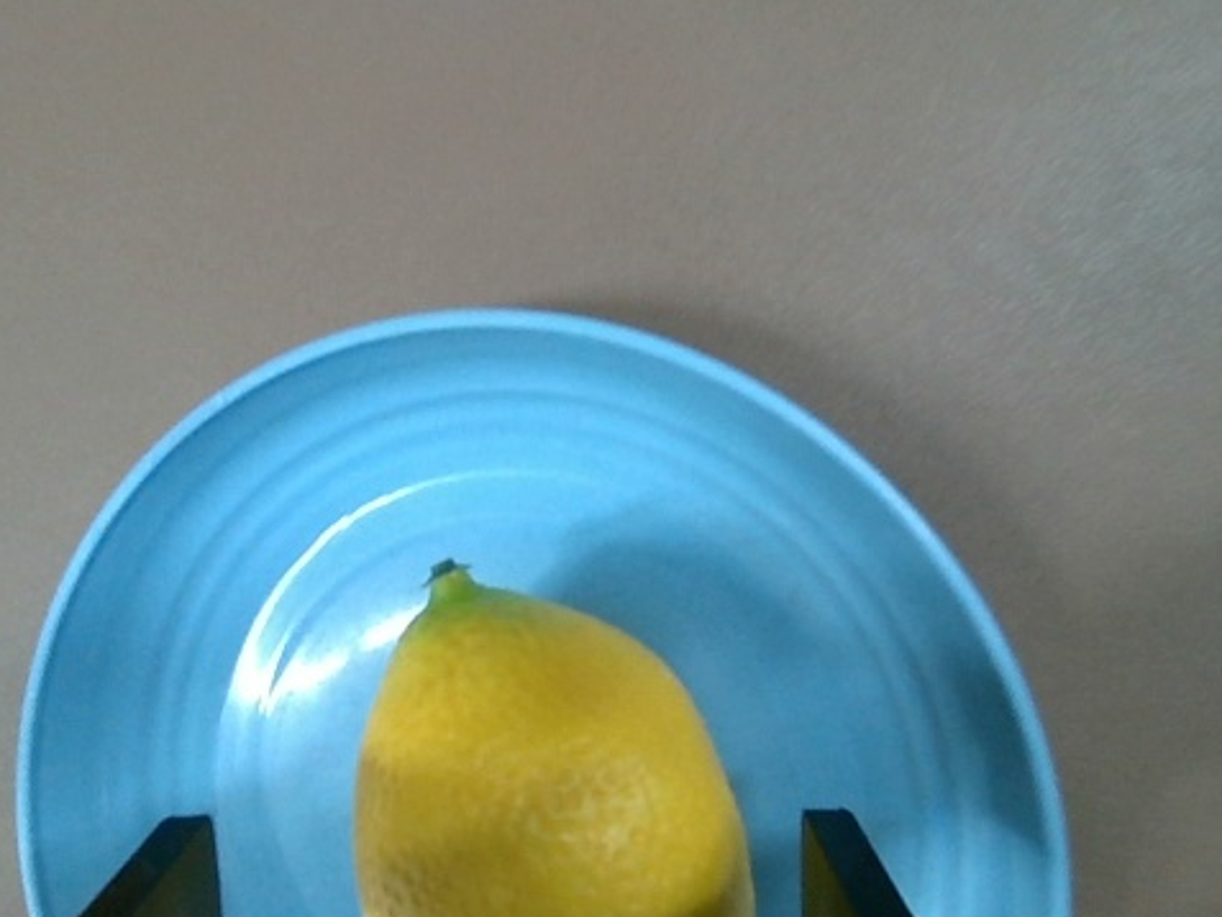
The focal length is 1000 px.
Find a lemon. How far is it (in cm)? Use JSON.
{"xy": [557, 882], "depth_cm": 13.1}
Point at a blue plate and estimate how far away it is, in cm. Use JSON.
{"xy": [613, 475], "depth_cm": 17.6}
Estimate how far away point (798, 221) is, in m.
0.180
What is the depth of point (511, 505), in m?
0.182
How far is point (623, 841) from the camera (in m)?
0.133
